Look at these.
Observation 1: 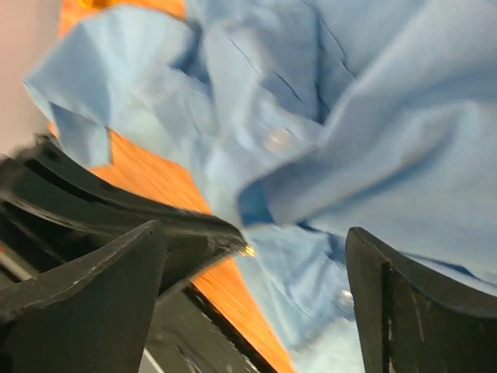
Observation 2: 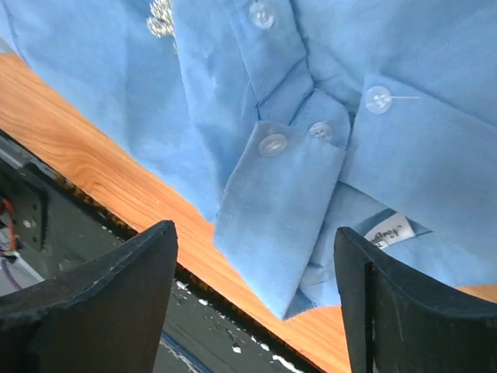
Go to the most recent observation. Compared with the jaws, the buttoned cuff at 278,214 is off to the right.
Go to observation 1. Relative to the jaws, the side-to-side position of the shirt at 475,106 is 10.7cm right.
